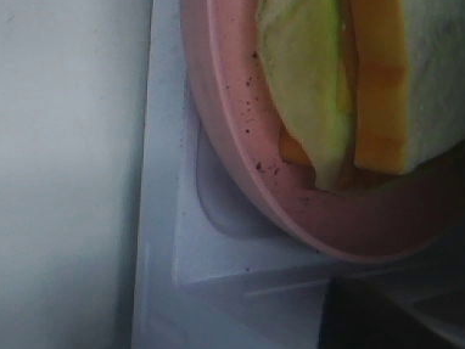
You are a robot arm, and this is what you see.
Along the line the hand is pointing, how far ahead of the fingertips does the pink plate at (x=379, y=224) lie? 0.140 m
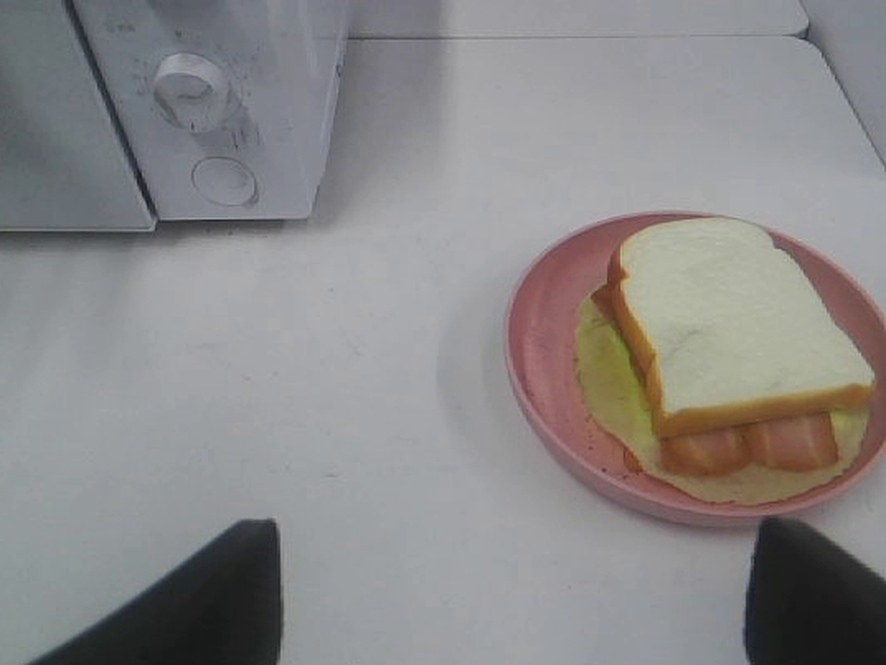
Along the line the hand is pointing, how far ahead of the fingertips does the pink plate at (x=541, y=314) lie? 0.346 m
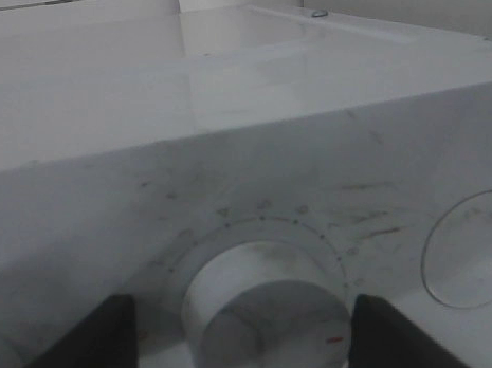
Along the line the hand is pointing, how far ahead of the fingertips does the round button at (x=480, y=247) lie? 0.025 m
